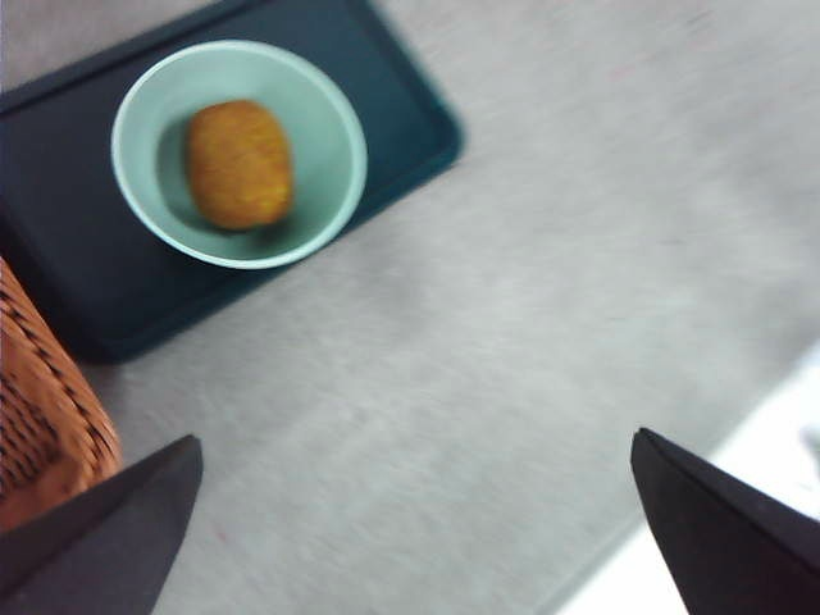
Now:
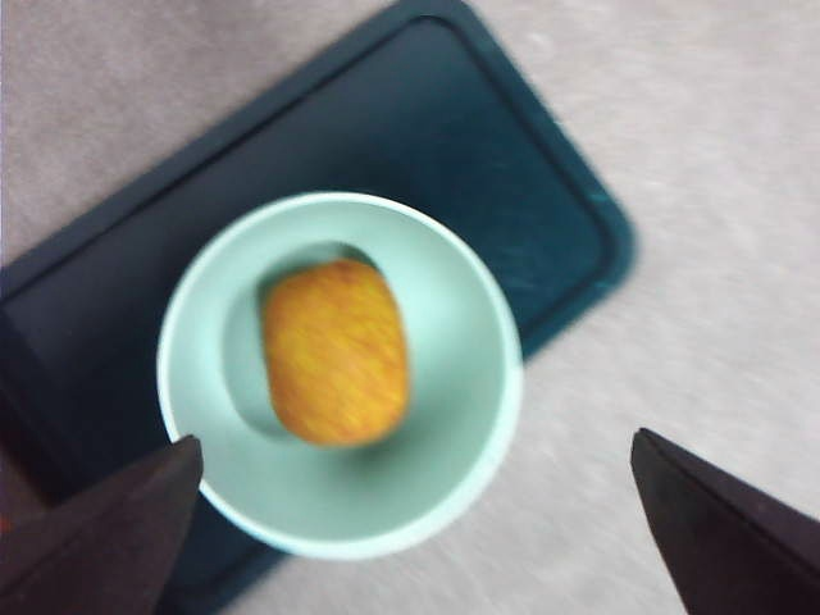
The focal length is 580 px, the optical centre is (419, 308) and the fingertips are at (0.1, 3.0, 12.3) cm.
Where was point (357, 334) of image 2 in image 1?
[254, 140]
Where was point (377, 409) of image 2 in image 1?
[267, 194]
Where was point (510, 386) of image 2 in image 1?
[355, 180]
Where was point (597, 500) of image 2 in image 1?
[429, 310]
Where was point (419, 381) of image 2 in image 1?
[299, 187]
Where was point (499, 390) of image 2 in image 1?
[347, 181]
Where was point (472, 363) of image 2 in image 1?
[332, 162]
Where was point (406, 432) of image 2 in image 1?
[289, 223]
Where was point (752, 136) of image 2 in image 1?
[549, 82]
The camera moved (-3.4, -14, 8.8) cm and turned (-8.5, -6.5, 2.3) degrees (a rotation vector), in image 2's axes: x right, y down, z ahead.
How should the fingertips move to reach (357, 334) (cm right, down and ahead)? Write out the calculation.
Same point in image 1: (254, 140)
Lens distortion: small
Corrected for the turn = (254, 140) rotated by (8.5, 6.5, -2.3) degrees = (308, 54)
Disparity in y = 54 - 334 = -280 px
Pixels from centre = 54 - 308 = -254 px
Depth = (focal length * move down - pixels from centre * move ahead) / disparity = (580 * (-14) - (-254) * 8.8) / (-280) = (-8120 - (-2235.2)) / (-280) = -5884.8 / (-280) = 21.0 cm
Right of the camera = (x - centre x) * depth / focal length = (357 - 419) * 21.0 / 580 = -2.2 cm
Down from the camera = (y - centre y) * depth / focal length = (334 - 308) * 21.0 / 580 = 0.9 cm
From the fingertips = (right, down, depth) - fingertips = (-2.2, 0.9, 21.0) - (0.1, 3.0, 12.3) = (-2.3, -2.1, 8.7) cm
If I closed now, would that point be between the fingertips? no
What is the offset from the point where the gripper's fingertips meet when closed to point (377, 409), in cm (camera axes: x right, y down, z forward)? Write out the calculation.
Same point in image 1: (267, 194)
Lens distortion: small
Corrected for the turn = (267, 194) rotated by (8.5, 6.5, -2.3) degrees = (325, 110)
Disparity in y = 110 - 409 = -299 px
Pixels from centre = 110 - 308 = -198 px
Depth = (focal length * move down - pixels from centre * move ahead) / disparity = (580 * (-14) - (-198) * 8.8) / (-299) = (-8120 - (-1742.4)) / (-299) = -6377.6 / (-299) = 21.3 cm
Right of the camera = (x - centre x) * depth / focal length = (377 - 419) * 21.3 / 580 = -1.5 cm
Down from the camera = (y - centre y) * depth / focal length = (409 - 308) * 21.3 / 580 = 3.7 cm
From the fingertips = (right, down, depth) - fingertips = (-1.5, 3.7, 21.3) - (0.1, 3.0, 12.3) = (-1.6, 0.7, 9.0) cm
If I closed now, would that point be between the fingertips? no
